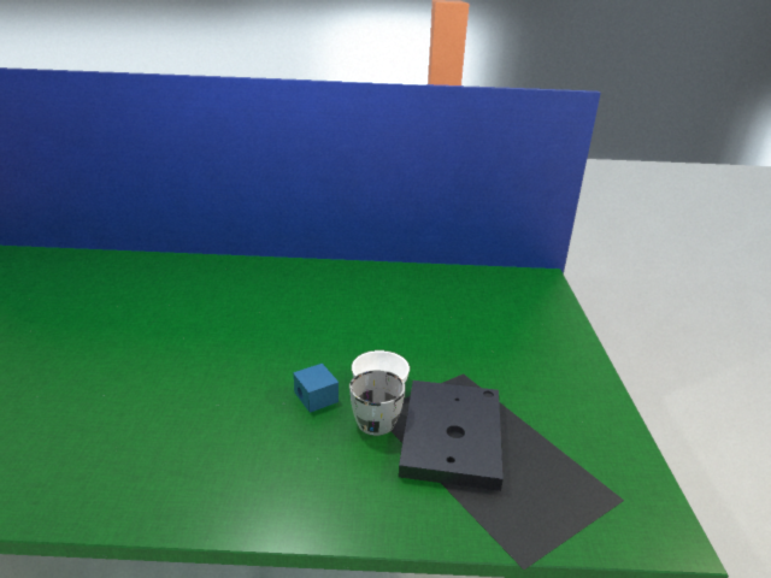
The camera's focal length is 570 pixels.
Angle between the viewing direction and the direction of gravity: 62°
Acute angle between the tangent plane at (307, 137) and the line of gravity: 0°
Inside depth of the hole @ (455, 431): 1.4 cm
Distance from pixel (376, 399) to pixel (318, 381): 10.9 cm
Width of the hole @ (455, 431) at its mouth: 3.1 cm
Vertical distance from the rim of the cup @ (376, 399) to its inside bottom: 7.8 cm
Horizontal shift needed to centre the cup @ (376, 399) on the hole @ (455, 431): 14.1 cm
